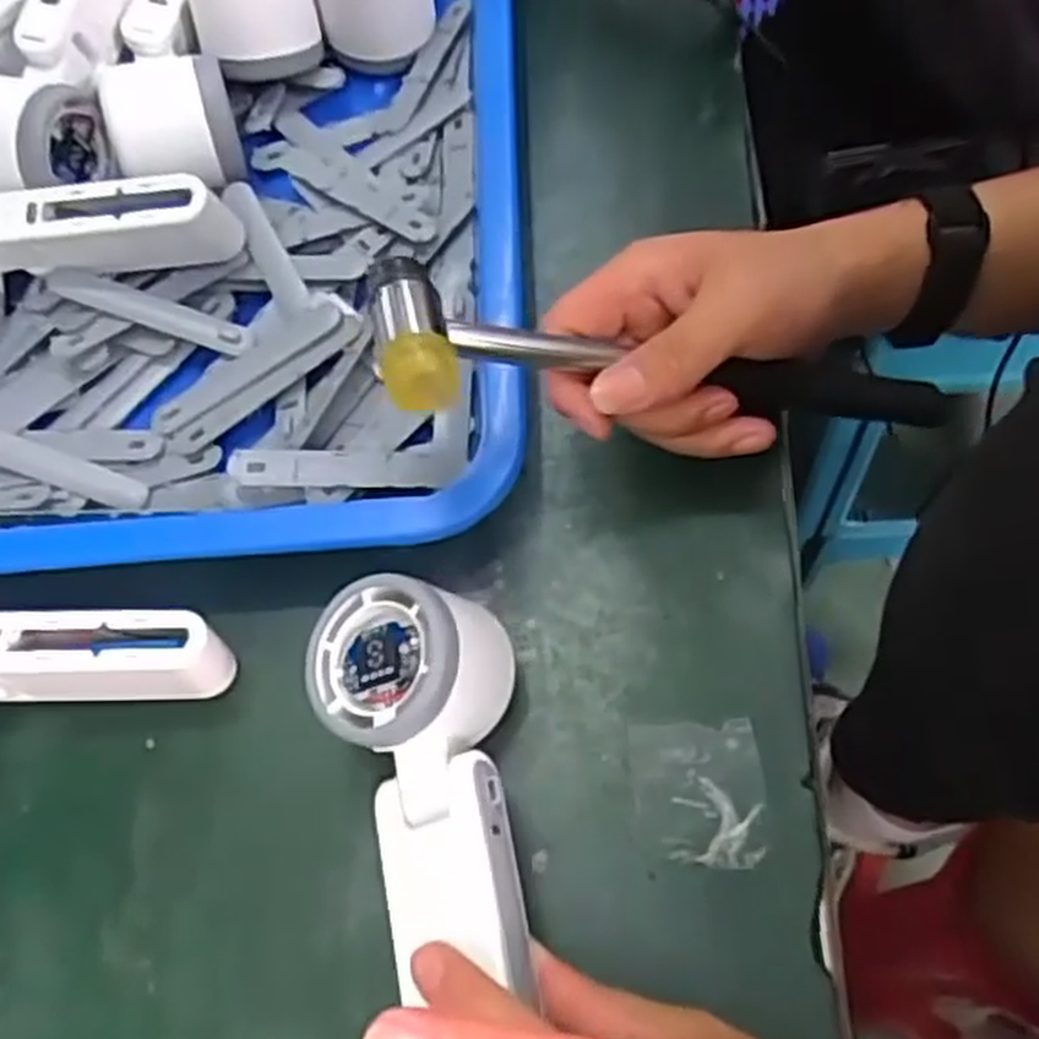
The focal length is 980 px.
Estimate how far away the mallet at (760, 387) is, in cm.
37.2
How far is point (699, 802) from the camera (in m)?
0.355
